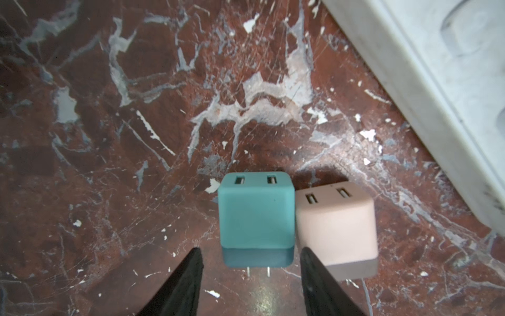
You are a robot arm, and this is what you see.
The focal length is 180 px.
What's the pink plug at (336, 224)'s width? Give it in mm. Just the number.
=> 40
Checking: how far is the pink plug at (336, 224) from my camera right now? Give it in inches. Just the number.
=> 3.6
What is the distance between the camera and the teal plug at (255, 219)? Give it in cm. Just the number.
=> 9.2
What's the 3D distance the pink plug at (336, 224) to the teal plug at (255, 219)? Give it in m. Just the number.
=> 0.041
